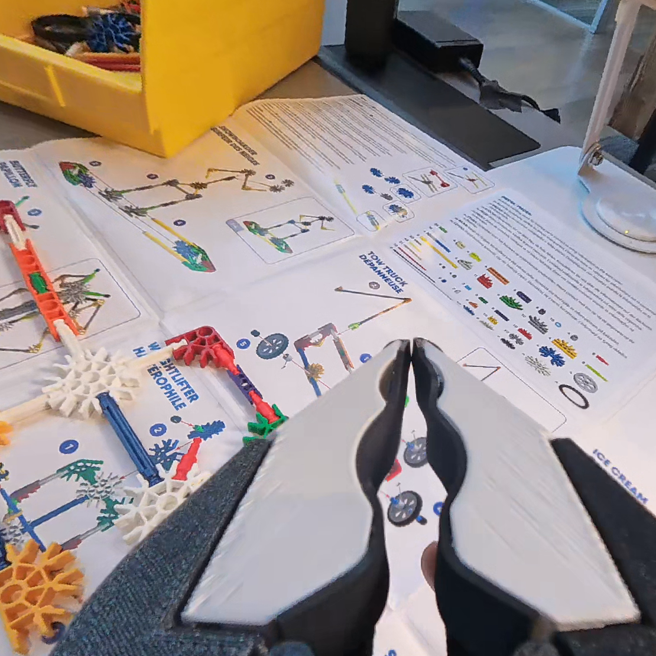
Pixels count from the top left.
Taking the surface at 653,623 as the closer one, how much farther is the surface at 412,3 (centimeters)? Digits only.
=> 319.5
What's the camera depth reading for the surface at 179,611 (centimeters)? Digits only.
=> 6.4
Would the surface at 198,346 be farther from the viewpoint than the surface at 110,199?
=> No.
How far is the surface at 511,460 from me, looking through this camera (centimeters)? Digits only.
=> 8.2
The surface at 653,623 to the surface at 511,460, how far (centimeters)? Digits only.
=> 3.5
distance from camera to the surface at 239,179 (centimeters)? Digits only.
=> 37.5
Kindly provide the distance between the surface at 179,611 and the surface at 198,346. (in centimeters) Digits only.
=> 19.7
